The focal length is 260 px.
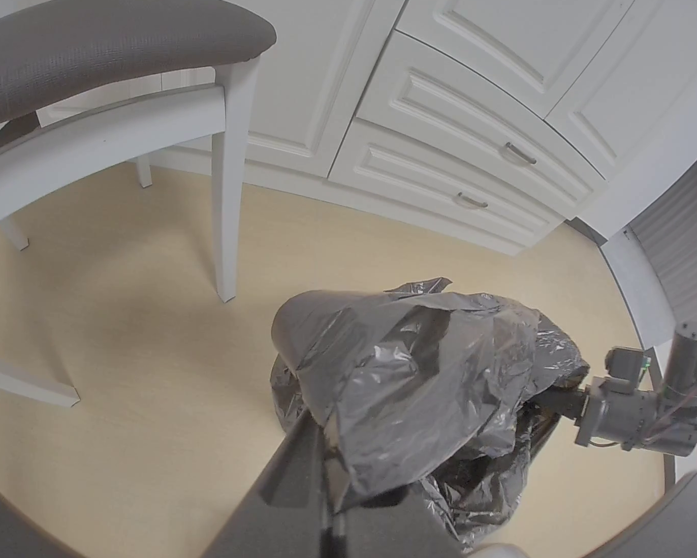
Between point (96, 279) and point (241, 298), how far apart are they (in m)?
0.293

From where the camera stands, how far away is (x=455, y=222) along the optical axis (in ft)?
2.568

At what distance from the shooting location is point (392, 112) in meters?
0.471

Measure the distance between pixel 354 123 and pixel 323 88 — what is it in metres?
0.099

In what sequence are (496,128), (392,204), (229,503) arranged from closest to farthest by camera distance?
(229,503), (496,128), (392,204)

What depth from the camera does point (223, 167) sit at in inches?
8.78

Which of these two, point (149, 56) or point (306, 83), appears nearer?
point (149, 56)

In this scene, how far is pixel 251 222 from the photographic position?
0.577m

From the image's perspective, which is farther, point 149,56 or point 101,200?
point 101,200

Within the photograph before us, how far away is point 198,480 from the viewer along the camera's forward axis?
303 mm

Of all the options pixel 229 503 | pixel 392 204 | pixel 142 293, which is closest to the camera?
pixel 229 503

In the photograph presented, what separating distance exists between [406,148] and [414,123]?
70 mm

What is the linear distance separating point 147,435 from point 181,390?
0.094 metres

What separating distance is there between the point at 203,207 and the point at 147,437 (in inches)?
19.05

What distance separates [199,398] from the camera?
36.5 cm

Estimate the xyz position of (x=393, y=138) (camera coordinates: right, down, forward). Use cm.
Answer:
(10.2, -30.5, 53.2)

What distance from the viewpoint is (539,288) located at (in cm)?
93.3

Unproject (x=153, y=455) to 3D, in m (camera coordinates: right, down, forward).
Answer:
(-0.291, 0.273, 0.293)

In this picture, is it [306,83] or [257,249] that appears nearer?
[306,83]

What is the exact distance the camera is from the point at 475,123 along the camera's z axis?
0.482 metres

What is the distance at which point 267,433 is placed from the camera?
1.249 ft

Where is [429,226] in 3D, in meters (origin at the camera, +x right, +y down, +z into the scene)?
(0.254, -0.163, 0.798)

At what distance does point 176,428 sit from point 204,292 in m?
0.245
